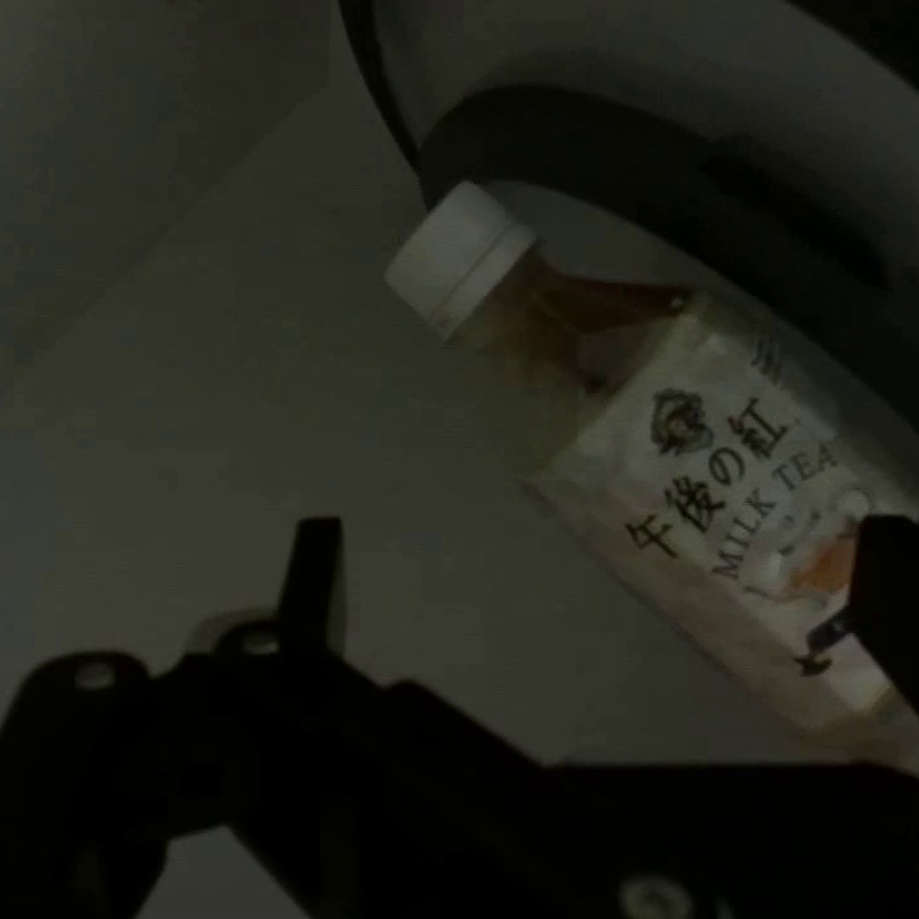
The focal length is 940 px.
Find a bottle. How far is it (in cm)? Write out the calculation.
Position in the image: (674, 432)
Edge pixels: (608, 561), (782, 351)
Size in the image = √((782 - 608)² + (561 - 351)²) = 273 px
Physical size ≈ 5.7 cm
Depth = focal length × physical size / size in the image = 940 × 5.7 / 273 = 19.6 cm
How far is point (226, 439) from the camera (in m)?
0.396
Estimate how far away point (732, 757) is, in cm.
41.5
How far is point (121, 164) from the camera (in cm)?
30.2
